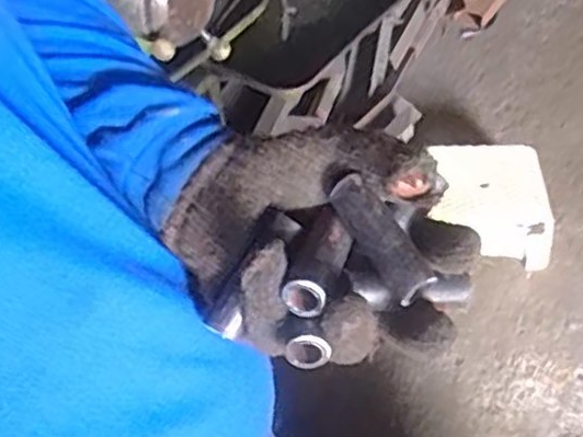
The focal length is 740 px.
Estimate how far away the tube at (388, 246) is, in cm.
35.8
